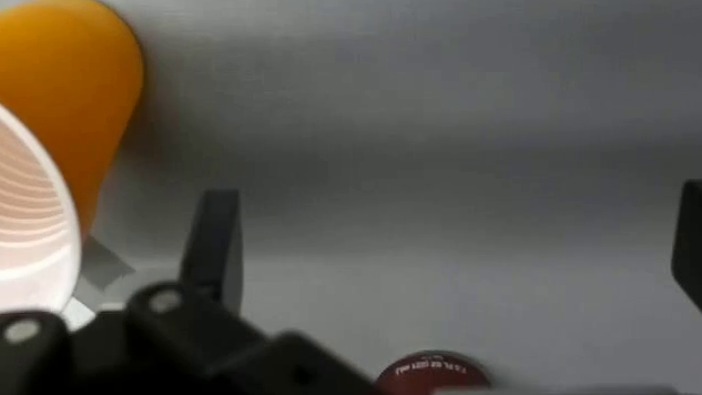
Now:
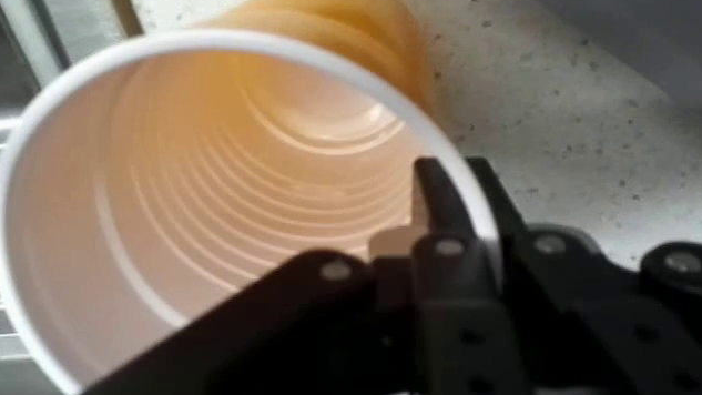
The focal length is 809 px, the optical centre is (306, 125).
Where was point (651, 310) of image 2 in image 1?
on the gripper
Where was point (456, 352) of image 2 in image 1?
on the gripper
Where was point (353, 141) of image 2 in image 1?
out of view
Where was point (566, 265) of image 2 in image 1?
on the gripper
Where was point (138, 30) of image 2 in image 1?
out of view
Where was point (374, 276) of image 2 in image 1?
on the gripper
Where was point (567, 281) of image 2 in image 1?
on the gripper
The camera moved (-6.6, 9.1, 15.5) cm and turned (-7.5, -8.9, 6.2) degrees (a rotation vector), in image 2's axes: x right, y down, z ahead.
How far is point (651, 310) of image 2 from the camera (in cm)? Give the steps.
Same point in image 1: it moves with the camera, so can't triangulate
Depth by eye ≈ 10.2 cm
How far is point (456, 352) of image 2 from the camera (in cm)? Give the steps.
Same point in image 1: it moves with the camera, so can't triangulate
Depth by eye ≈ 9.4 cm
